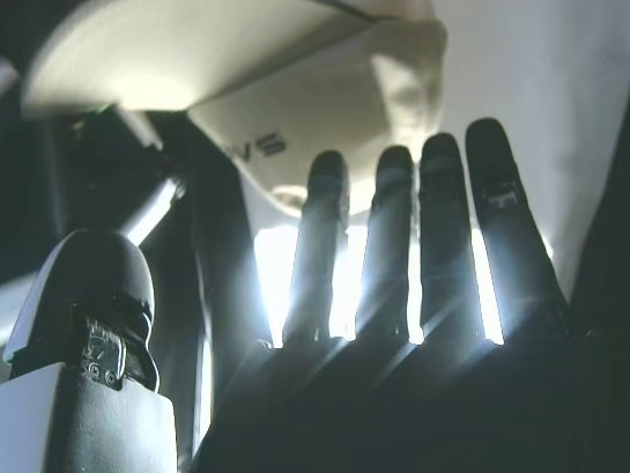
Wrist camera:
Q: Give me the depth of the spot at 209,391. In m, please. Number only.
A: 0.817
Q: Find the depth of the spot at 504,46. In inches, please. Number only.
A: 17.0
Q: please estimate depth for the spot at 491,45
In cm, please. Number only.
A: 43.8
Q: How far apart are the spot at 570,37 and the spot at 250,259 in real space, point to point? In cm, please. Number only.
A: 66.1
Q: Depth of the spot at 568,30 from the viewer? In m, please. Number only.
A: 0.397
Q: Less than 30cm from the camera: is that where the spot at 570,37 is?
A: Nope
